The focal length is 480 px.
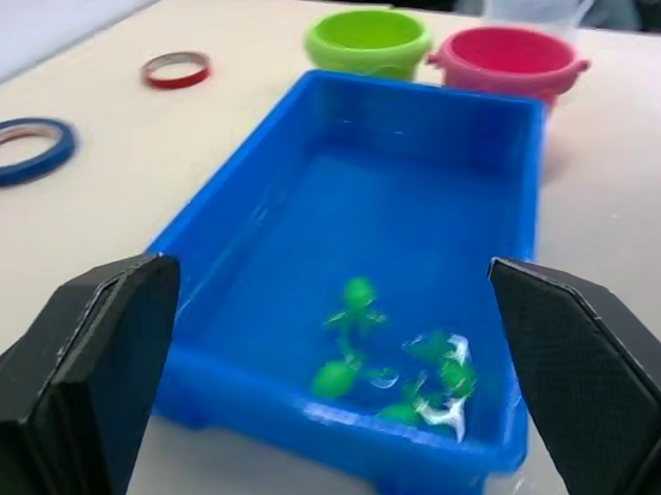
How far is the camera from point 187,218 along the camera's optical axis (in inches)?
10.39

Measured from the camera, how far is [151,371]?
78 millimetres

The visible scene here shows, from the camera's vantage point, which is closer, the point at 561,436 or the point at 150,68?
the point at 561,436

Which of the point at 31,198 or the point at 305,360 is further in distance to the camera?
the point at 31,198

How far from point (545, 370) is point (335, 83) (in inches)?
13.94

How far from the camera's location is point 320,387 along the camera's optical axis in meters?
0.242

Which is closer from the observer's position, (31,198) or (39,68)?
(31,198)

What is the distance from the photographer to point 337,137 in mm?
417

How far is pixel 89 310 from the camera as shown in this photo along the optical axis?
66 millimetres

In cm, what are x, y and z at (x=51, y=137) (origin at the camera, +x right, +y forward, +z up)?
(-29.1, 48.4, 11.4)

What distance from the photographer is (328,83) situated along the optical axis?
15.60 inches

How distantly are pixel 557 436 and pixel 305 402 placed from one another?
12.7 cm

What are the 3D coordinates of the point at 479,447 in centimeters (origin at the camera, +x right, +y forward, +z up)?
(5.4, 17.3, -7.3)

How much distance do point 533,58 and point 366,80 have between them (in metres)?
0.176

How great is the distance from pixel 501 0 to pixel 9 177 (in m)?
0.496

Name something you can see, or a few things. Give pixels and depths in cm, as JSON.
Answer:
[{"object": "toy fish", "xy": [392, 375], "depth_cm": 24.9}]

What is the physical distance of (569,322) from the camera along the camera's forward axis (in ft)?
0.235

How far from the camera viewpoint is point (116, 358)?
0.209 feet
